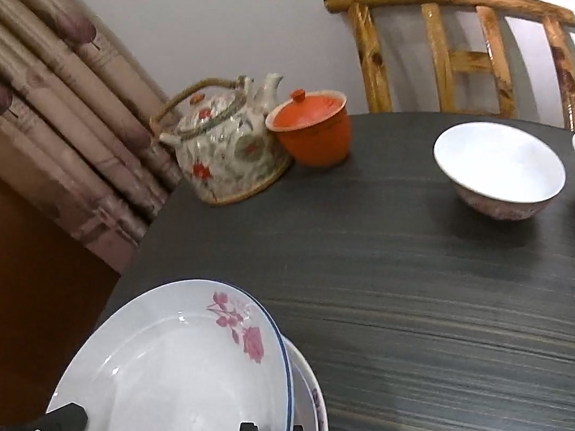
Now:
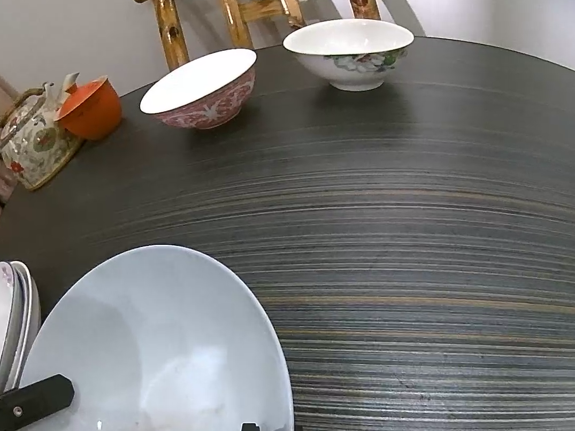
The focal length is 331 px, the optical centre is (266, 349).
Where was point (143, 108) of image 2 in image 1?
[447, 172]
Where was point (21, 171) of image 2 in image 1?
[207, 178]
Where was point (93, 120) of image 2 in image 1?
[325, 145]
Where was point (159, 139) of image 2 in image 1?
[430, 205]
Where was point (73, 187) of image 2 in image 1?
[301, 226]
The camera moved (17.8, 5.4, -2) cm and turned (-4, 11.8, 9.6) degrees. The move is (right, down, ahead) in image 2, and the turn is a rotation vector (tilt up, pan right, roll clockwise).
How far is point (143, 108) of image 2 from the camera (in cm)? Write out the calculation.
In image 1: (447, 172)
Lens distortion: too large to triangulate
Depth ≈ 21.9 cm
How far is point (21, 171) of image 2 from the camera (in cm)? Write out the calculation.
In image 1: (207, 178)
Lens distortion: too large to triangulate
Depth ≈ 31.2 cm
